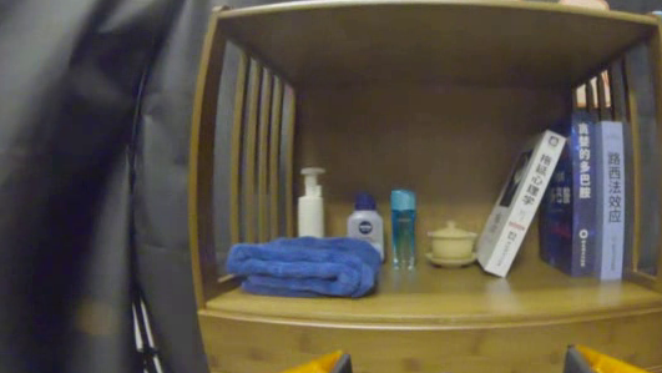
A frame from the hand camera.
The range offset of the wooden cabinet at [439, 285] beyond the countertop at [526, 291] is 2.7 inches.
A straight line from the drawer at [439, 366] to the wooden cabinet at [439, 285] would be 6.4 inches long.
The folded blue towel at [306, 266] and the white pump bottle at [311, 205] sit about 9.6 inches from each other.
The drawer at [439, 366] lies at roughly 14.1 inches from the camera.
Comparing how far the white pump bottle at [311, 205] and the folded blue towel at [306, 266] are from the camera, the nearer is the folded blue towel.
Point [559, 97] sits 26.8 inches from the camera.
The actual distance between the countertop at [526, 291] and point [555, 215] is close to 7.6 inches.
